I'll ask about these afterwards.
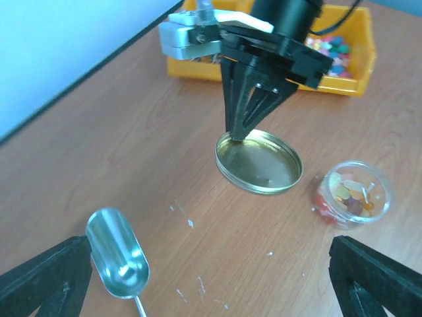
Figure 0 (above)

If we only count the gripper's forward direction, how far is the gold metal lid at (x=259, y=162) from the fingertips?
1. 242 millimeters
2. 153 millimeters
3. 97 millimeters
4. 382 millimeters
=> 2.
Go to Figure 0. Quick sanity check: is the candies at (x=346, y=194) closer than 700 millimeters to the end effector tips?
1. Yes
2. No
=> 1.
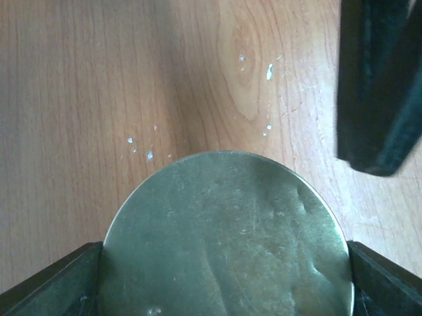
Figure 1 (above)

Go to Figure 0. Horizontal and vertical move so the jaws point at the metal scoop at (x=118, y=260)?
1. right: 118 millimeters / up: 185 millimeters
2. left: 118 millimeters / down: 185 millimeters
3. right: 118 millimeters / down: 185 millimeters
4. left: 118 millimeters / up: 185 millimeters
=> 2.
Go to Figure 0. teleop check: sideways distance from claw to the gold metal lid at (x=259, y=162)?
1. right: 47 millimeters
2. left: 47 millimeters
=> 1.
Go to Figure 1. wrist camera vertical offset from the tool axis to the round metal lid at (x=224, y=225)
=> up: 15 millimeters
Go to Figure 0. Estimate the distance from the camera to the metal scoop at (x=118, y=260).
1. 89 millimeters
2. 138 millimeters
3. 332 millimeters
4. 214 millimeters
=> 3.
